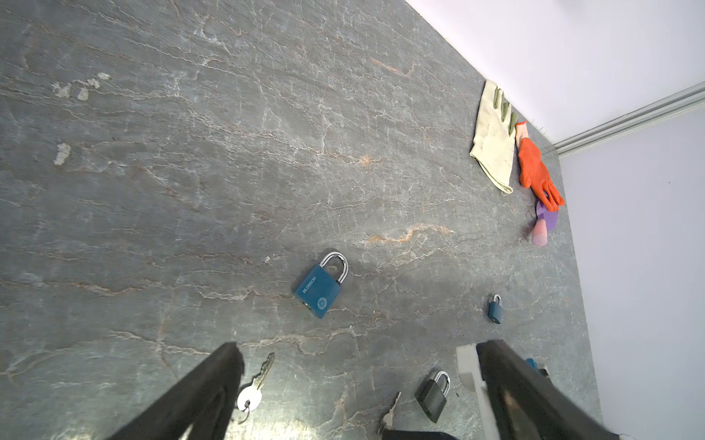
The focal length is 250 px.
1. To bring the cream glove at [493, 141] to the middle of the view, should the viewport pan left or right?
right
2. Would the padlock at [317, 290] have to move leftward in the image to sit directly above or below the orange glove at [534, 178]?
no
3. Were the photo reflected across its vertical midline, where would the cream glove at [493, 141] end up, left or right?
left
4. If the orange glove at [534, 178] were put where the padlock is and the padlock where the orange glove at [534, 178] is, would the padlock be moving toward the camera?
no
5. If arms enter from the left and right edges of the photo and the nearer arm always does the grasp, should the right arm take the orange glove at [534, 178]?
yes
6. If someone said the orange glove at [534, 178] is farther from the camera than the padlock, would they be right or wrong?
right
